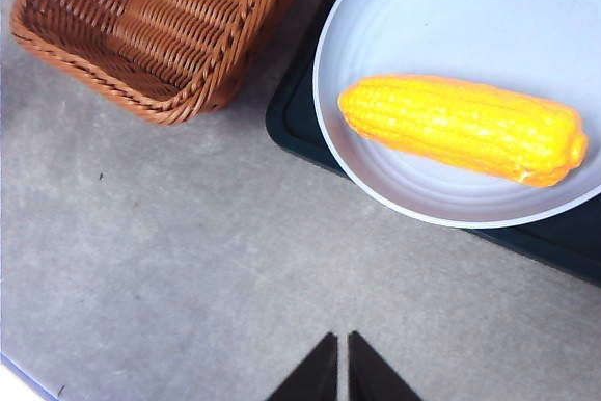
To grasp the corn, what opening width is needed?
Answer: 4.3 cm.
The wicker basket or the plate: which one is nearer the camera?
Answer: The plate.
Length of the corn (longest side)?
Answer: 13.4 cm.
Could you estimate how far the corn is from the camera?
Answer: 23.7 cm.
